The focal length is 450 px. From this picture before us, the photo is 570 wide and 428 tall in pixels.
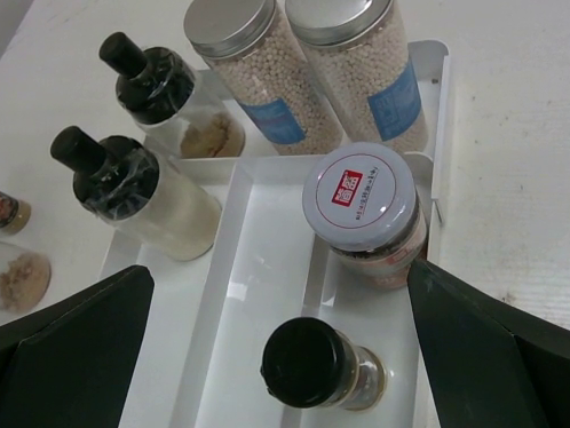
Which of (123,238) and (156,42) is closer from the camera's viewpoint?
(123,238)

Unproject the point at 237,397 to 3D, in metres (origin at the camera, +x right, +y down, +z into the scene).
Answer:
(-0.034, 0.131, 0.321)

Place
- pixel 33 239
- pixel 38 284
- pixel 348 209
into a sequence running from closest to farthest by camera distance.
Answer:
pixel 348 209 < pixel 38 284 < pixel 33 239

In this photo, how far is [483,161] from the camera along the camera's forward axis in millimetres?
325

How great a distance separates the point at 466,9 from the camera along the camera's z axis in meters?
0.39

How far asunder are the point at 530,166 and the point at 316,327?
0.673 feet

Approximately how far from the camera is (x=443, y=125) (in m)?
0.30

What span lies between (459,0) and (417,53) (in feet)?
0.31

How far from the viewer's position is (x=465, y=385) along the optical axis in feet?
0.33

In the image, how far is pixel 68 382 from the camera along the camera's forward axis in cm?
9.5

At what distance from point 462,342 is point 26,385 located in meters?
0.09

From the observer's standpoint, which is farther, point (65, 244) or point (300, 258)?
point (65, 244)

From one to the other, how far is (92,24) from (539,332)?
0.70 metres

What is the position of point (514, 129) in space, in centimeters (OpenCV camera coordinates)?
(16.9, -6.2, 32.6)

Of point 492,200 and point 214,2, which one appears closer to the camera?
point 214,2

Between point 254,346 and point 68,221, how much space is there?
0.873 feet

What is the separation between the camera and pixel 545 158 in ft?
1.01

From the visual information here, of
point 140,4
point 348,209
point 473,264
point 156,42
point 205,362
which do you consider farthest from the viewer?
point 140,4

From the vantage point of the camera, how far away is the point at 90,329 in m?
0.11

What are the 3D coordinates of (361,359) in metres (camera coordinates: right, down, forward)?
(0.041, 0.079, 0.243)

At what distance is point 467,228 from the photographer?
31.0 cm

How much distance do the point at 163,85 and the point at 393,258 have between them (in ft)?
0.68

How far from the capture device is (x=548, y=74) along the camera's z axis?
0.33 m
